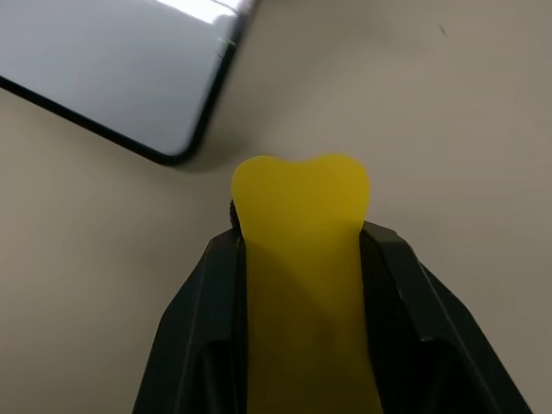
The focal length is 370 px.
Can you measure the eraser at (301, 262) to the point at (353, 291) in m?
Taking depth into account, the eraser at (301, 262) and the point at (353, 291) are 0.013 meters apart.
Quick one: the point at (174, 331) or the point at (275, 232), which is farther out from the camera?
Out of the point at (275, 232) and the point at (174, 331), the one further from the camera is the point at (275, 232).
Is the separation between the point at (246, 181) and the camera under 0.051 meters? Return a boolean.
false
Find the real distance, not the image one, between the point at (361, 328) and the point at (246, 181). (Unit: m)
The segment joining the point at (361, 328) and the point at (246, 181) has a length of 0.043 meters.
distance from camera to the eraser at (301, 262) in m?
The eraser at (301, 262) sits 0.085 meters from the camera.
